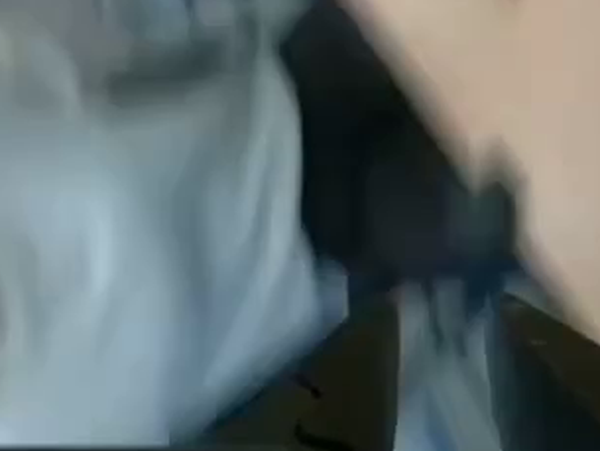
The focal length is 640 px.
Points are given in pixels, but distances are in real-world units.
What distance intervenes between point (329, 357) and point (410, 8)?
22.7 centimetres

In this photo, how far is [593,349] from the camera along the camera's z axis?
7.8cm

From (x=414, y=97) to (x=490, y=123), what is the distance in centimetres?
5.1

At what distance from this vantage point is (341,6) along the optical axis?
0.320 metres

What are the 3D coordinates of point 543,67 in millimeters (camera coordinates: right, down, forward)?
(89, -57, 221)

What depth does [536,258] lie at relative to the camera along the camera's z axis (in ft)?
0.892

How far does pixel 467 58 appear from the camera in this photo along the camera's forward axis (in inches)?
10.01

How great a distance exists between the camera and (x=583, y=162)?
0.733 ft

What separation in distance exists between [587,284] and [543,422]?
0.643 ft

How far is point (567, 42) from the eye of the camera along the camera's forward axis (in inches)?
8.11

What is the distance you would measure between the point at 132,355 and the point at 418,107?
1.261 ft

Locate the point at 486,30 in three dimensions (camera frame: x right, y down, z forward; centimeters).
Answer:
(7.2, -7.5, 23.7)

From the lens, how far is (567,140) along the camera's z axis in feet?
0.741

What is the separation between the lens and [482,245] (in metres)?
0.282

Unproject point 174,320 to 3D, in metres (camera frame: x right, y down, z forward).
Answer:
(-0.109, 0.083, 0.583)

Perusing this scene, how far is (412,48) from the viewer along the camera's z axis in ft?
0.930
